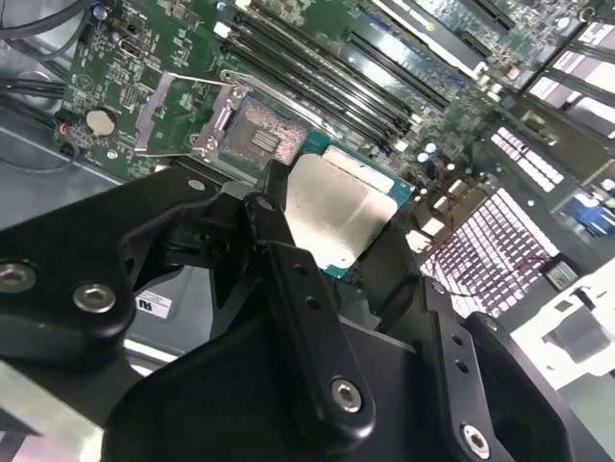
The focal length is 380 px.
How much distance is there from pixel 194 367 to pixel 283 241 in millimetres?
43

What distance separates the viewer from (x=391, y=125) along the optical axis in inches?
11.53

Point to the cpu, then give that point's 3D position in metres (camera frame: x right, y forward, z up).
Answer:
(339, 202), at (0.013, 0.144, 0.010)

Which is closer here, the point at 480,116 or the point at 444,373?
the point at 444,373

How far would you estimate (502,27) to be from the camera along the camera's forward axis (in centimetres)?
25.0

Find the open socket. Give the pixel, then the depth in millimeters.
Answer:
(258, 141), 296 millimeters

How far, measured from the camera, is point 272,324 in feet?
0.26

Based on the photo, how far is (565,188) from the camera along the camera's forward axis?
21.1 centimetres

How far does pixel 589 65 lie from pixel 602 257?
171 millimetres

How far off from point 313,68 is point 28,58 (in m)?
0.21

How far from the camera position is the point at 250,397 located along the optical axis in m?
0.06

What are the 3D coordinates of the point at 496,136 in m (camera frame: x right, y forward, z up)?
(0.143, 0.284, 0.069)

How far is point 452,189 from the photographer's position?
312 mm

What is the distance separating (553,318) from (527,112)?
134mm

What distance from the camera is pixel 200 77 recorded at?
27.2 cm

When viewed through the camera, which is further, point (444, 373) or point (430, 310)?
point (430, 310)

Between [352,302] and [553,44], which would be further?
[352,302]

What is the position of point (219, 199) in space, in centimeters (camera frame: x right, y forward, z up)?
(-2.6, 11.5, 0.9)

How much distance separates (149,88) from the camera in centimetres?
27.5
